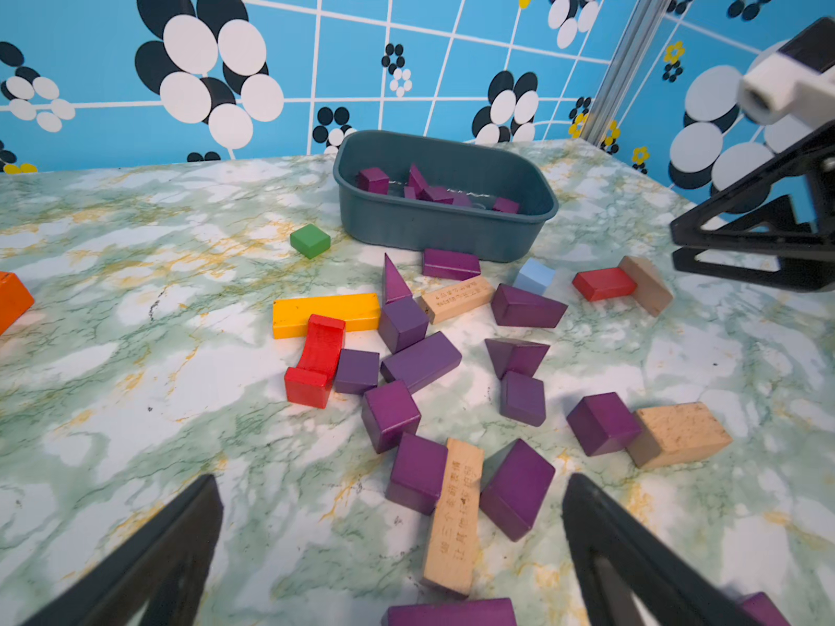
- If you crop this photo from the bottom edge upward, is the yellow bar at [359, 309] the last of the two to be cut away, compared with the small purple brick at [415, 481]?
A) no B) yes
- B
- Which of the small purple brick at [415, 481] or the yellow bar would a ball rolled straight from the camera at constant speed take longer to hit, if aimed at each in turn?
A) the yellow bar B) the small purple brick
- A
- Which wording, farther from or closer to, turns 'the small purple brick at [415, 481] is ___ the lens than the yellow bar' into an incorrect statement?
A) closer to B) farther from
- B
